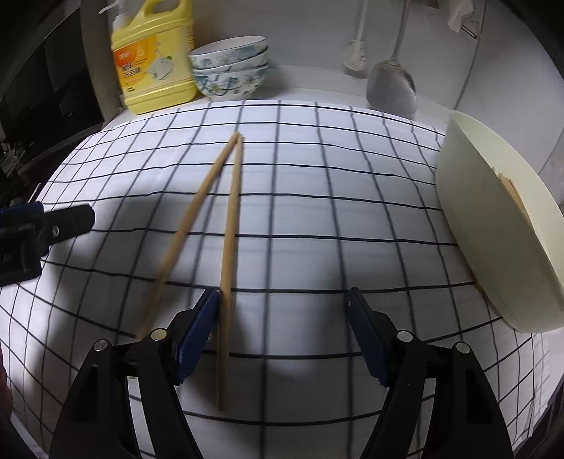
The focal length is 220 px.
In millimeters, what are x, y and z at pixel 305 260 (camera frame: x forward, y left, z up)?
(137, -14, -13)

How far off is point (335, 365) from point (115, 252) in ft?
0.560

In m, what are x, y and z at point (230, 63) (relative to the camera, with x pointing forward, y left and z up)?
(0.204, 0.067, 0.228)

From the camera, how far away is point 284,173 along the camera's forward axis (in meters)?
0.182

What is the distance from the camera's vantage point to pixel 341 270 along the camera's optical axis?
134 millimetres

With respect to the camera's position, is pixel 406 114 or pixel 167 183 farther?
pixel 406 114

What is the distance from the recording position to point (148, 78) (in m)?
0.219

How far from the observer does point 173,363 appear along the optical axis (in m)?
0.061

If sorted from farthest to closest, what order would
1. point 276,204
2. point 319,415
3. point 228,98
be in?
point 228,98
point 276,204
point 319,415

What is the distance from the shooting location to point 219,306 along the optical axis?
0.374 ft

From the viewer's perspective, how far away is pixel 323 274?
0.434ft

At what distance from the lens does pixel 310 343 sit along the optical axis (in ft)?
0.357

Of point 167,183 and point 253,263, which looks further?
point 167,183

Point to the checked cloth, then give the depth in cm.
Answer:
(317, 219), 15.6 cm

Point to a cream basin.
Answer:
(493, 219)

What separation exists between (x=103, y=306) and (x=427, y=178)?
32.2 centimetres

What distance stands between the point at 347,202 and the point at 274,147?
9.5cm

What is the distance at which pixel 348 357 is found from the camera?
0.343 ft

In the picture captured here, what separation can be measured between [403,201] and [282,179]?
111 mm
